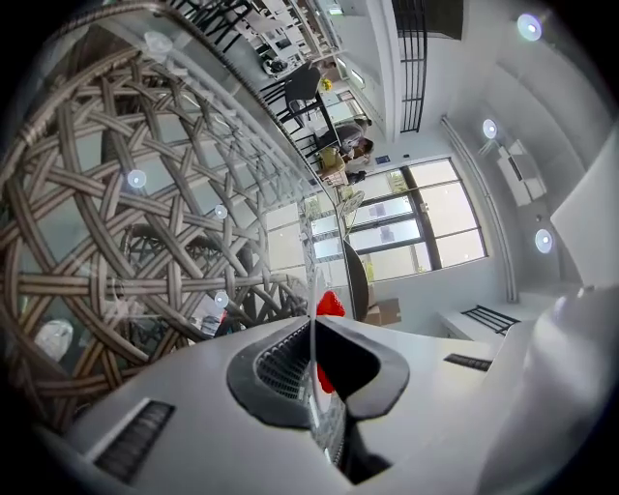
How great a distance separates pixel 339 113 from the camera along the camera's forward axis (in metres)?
4.330

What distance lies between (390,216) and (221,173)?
177.04 inches

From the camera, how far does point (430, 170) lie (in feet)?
11.475

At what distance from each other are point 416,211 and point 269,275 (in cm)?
469.2

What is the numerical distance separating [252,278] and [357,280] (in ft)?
2.622

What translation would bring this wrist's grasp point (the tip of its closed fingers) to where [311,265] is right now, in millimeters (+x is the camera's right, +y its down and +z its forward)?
(-6, -21, 122)

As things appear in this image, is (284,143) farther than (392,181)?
No

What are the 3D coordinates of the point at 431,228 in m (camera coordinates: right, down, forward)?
(3.343, -0.466, 3.350)

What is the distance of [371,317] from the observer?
2.916 m

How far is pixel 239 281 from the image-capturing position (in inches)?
4.09

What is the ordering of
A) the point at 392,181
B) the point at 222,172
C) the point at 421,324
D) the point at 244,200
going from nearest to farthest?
the point at 222,172
the point at 244,200
the point at 421,324
the point at 392,181

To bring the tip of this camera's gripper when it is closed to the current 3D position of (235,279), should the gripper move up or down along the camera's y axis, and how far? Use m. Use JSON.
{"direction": "up", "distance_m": 0.027}

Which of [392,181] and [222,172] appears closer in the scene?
[222,172]

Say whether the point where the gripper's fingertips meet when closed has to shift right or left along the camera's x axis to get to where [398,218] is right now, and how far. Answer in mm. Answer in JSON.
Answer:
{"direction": "right", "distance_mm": 2493}

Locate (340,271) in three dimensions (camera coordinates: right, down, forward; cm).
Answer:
(8.1, 7.0, 38.5)

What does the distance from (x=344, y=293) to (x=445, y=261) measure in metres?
4.479

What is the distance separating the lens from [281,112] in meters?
1.109

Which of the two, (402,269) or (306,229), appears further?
(402,269)

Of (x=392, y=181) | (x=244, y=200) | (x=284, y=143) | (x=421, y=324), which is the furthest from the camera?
(x=392, y=181)

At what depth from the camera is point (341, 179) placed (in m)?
3.585

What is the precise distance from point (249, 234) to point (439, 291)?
14.995 ft

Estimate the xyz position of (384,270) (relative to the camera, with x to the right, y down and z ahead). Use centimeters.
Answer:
(201.1, 67.9, 371.9)

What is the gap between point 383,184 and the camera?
158.49 inches

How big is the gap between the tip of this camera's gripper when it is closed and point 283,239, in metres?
0.100

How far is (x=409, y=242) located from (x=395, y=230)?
51.4 centimetres

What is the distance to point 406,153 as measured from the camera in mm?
3570

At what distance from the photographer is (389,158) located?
3.759 m
